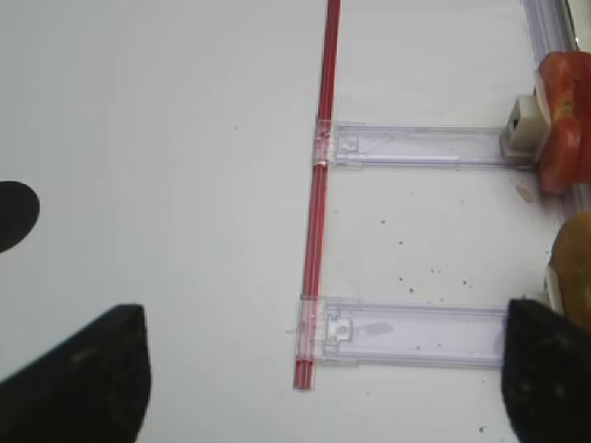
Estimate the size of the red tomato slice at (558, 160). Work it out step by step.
Real size ≈ 4.6 cm
Edges: (554, 193), (565, 118)
Size in pixels = sqrt((565 - 554)^2 + (193 - 118)^2) = 76 px
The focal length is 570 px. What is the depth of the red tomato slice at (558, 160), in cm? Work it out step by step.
Depth = focal length * real size / size in pixels = 570 * 4.6 / 76 = 34.5 cm
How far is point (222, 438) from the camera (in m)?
0.313
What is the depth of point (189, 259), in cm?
37.0
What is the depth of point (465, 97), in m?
0.429
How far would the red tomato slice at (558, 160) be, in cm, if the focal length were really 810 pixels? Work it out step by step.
Depth = focal length * real size / size in pixels = 810 * 4.6 / 76 = 49.0 cm
